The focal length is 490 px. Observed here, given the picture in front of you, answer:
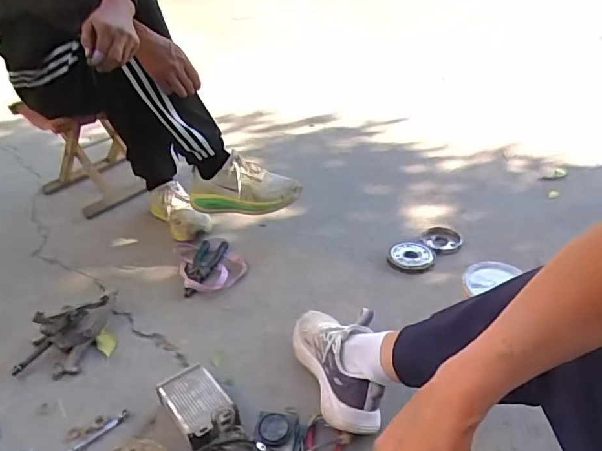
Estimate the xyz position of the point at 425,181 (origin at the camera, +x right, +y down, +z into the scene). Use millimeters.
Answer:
(368, -130, 1450)

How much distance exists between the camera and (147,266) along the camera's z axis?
1135 millimetres

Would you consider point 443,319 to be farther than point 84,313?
No

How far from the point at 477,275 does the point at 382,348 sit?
28.0 cm

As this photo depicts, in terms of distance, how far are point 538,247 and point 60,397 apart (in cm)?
106.5

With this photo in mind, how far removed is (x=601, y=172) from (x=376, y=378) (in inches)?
43.02

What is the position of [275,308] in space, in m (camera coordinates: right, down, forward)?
(-0.051, 0.169, 0.999)

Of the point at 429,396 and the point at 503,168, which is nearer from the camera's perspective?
the point at 429,396

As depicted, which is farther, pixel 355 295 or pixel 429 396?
pixel 355 295

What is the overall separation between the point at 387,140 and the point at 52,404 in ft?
4.122

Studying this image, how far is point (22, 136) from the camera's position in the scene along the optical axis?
5.523 feet

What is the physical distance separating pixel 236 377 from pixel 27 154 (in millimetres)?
1310

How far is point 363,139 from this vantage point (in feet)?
5.518

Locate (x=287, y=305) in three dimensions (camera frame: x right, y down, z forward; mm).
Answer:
(-28, 165, 1009)

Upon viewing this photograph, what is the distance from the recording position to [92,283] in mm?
1089

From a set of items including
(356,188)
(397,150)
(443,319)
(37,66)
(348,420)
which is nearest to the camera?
(443,319)

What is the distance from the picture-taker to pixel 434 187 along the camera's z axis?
1423 millimetres

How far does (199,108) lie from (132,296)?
1.387 feet

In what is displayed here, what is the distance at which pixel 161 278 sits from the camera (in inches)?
43.37

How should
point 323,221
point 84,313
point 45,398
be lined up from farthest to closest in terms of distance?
point 323,221
point 84,313
point 45,398

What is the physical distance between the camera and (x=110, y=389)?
860 mm

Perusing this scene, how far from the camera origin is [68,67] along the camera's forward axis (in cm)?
104.1

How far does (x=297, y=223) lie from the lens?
1.260 metres
